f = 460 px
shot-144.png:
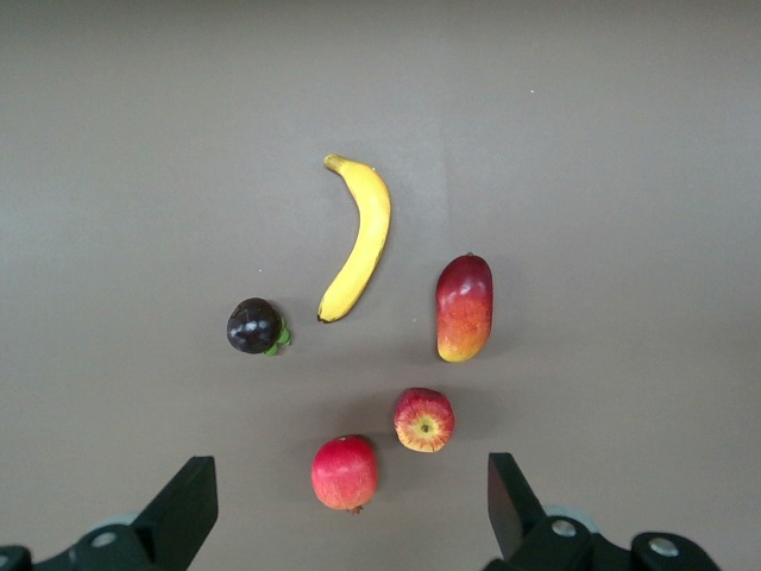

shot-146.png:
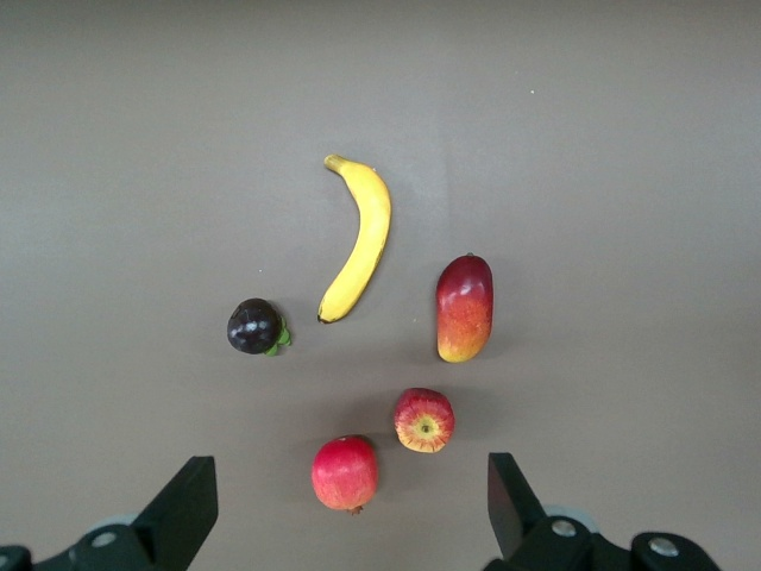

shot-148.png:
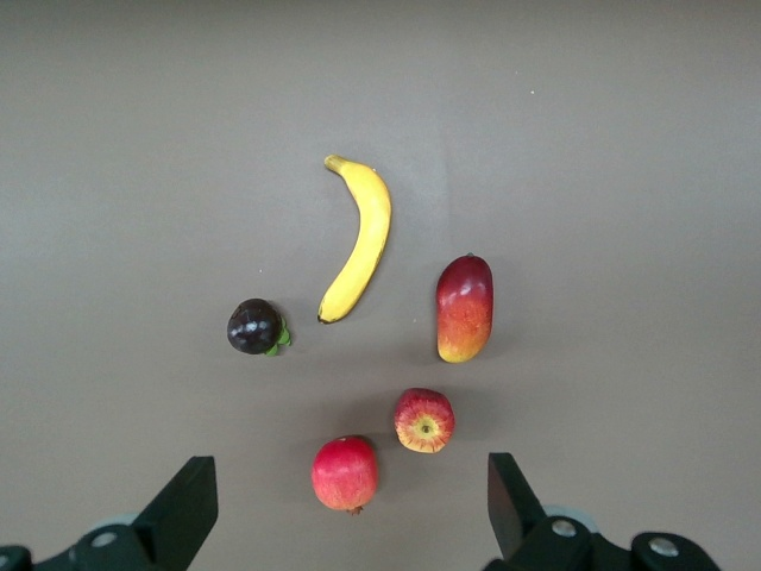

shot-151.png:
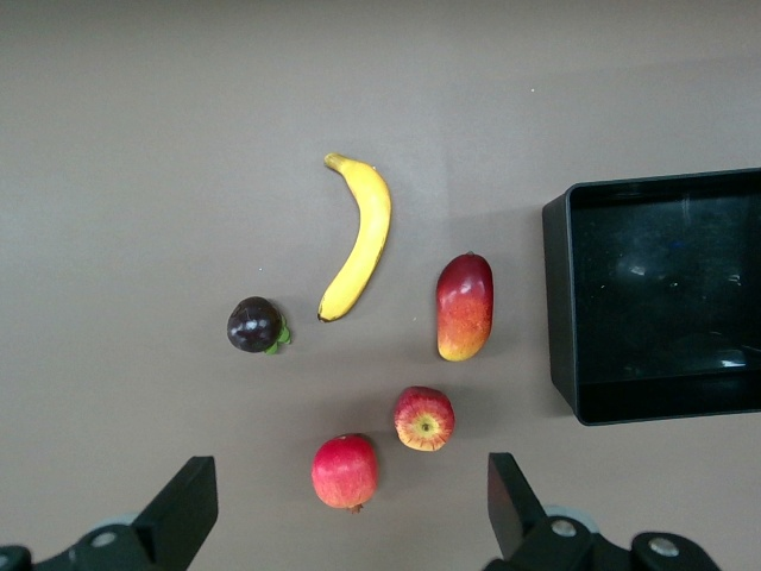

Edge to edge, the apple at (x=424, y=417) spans 6.7 centimetres.
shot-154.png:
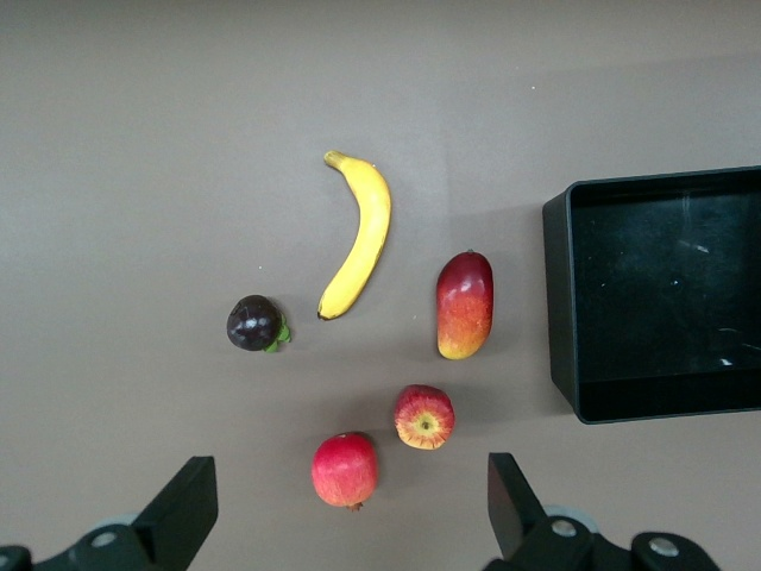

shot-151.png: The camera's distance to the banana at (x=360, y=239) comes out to 50.7 centimetres.
